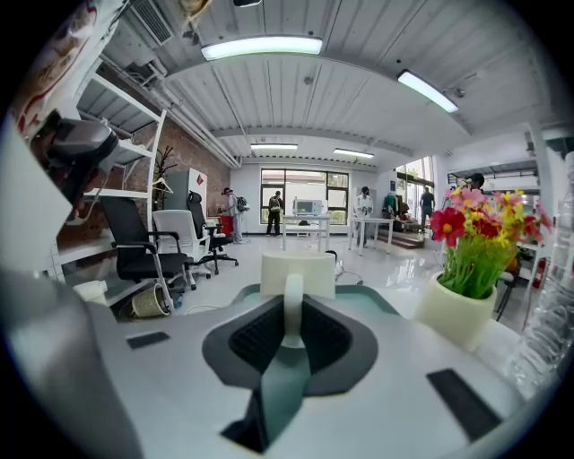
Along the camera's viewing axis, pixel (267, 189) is 5.05 m out.
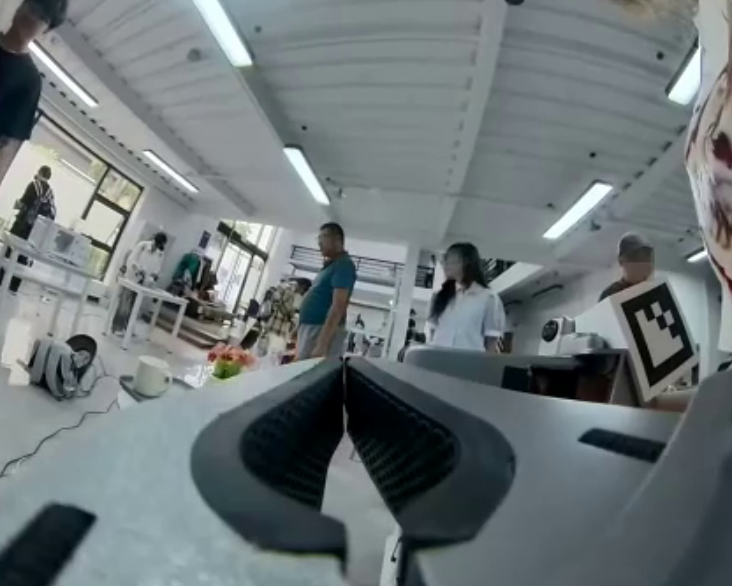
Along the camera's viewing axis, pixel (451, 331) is 1.56 m out.
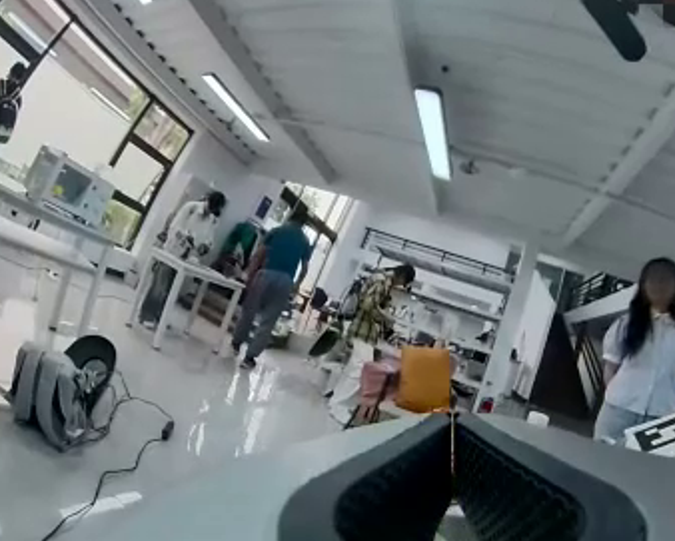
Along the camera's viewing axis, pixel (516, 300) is 3.47 m out.
